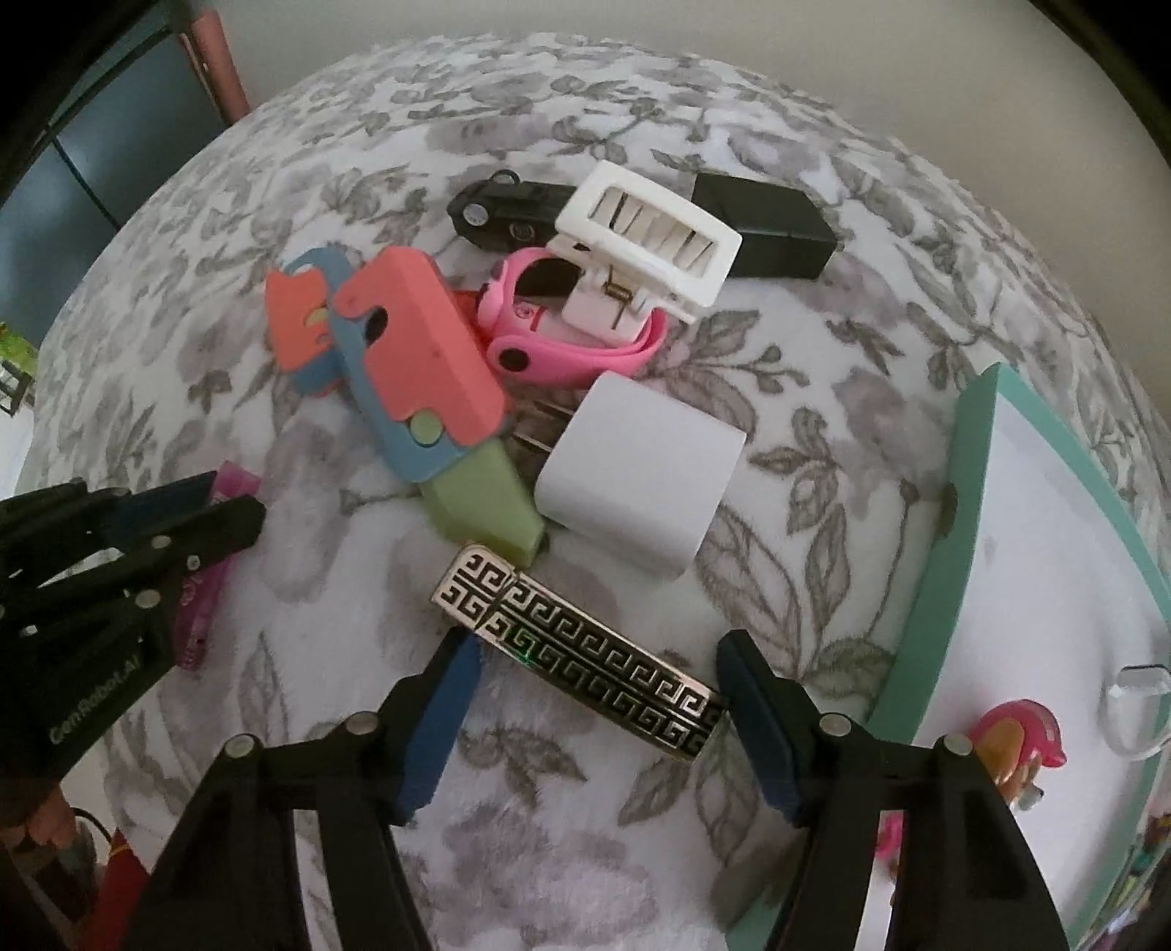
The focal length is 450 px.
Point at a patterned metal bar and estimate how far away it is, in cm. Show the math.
Pixel: (494, 599)
Edge pixels: (557, 686), (598, 622)
Size in the image = √((598 - 557)² + (686 - 622)²) = 76 px
Physical size ≈ 1.9 cm
Depth = focal length · physical size / size in the image = 450 · 1.9 / 76 = 11.2 cm
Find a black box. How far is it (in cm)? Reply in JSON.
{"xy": [787, 235], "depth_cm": 13.3}
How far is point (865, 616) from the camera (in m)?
0.121
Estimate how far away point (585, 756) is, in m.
0.111
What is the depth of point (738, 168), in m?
0.181
